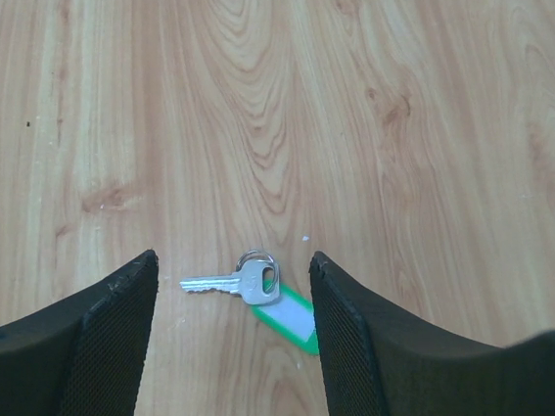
- Which way — left or right — should the gripper slide to avoid the green tag at (286, 313)?
- left
- Measured from the camera's view, what's the offset of the silver key at (243, 284) from the green tag at (286, 313) in left/right, up/down and forward/back?
- 2.2 centimeters left, 1.4 centimeters up, 0.7 centimeters forward
